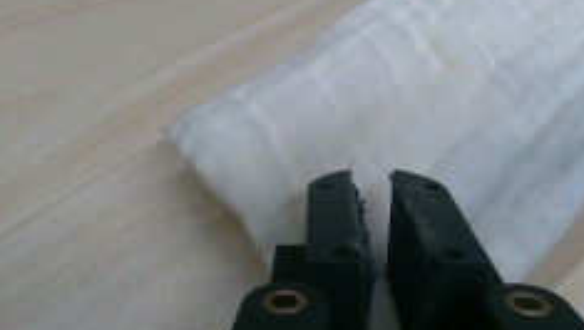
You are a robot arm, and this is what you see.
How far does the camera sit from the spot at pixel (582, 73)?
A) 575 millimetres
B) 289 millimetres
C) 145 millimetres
C
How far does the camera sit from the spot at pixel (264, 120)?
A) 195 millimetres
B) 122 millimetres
B
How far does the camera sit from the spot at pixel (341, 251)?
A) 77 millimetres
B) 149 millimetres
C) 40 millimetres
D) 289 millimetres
A
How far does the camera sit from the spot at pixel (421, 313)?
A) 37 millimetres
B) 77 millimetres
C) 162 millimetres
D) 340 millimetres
B
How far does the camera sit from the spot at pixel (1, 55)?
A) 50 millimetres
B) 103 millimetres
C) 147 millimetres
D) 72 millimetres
C
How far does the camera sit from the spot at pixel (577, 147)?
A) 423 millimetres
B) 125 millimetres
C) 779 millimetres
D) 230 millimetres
B
